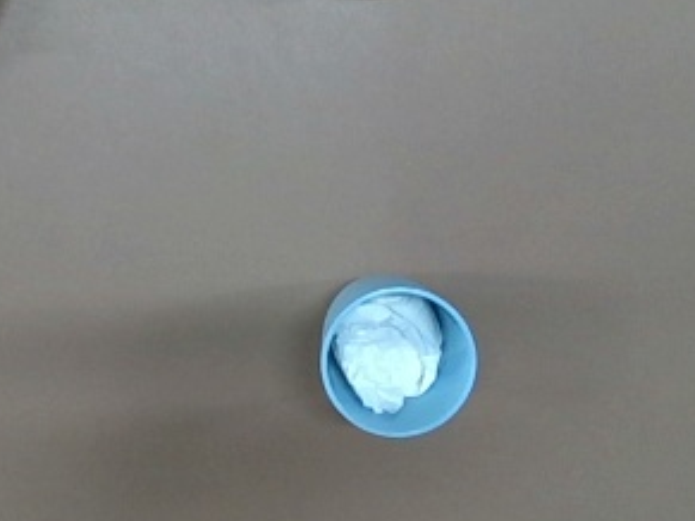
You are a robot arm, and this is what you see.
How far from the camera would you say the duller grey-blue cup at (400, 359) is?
About 520 millimeters.
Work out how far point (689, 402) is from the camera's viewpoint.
About 613 millimeters.
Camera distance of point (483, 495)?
About 608 millimeters.
